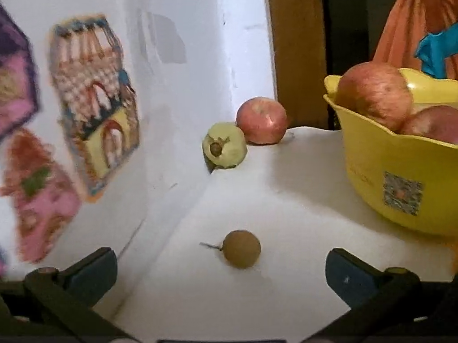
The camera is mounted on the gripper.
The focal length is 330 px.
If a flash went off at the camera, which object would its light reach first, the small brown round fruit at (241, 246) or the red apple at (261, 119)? the small brown round fruit
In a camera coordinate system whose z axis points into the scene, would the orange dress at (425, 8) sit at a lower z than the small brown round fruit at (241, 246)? no
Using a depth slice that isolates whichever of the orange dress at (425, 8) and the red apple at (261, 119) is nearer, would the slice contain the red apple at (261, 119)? yes
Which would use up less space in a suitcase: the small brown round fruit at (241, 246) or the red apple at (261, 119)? the small brown round fruit
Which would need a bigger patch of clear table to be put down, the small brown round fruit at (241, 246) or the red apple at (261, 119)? the red apple
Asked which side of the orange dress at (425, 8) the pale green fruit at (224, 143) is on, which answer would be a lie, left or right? right
